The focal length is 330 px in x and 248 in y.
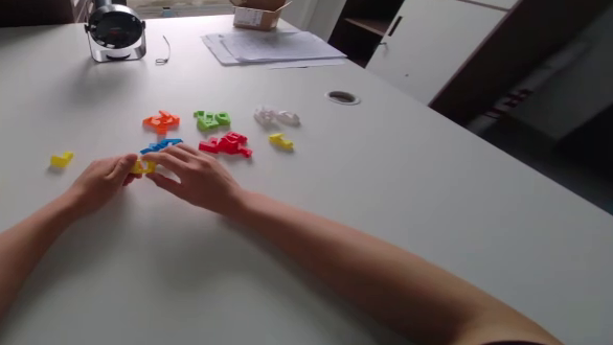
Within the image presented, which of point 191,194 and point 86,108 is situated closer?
point 191,194

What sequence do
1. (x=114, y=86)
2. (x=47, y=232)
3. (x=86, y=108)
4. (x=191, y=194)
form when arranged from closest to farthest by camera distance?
(x=47, y=232) < (x=191, y=194) < (x=86, y=108) < (x=114, y=86)

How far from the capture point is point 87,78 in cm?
62.9

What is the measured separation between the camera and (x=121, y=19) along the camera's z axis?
620mm

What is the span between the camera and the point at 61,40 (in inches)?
28.82

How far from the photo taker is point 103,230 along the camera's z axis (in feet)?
1.33

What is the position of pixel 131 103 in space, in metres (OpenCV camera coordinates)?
(-0.325, -0.167, 0.599)

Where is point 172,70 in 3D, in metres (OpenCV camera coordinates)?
(-0.287, -0.316, 0.733)

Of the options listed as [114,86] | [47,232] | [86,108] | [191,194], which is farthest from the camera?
[114,86]

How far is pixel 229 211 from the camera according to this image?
0.44 meters

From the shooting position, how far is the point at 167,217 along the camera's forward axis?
453mm

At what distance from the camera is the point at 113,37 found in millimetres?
635

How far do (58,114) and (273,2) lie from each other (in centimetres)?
82.3

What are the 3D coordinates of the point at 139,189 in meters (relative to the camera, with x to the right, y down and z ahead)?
(-0.227, 0.049, 0.469)

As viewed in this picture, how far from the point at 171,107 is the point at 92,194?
315 mm

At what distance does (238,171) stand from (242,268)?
18.6cm

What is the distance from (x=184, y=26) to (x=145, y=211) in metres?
0.87

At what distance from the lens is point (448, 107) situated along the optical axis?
1993 millimetres

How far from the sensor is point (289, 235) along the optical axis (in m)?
0.43

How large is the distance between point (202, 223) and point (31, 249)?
0.22 meters

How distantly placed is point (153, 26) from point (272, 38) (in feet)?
1.28

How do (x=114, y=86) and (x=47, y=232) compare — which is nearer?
(x=47, y=232)

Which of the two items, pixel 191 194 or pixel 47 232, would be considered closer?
pixel 47 232
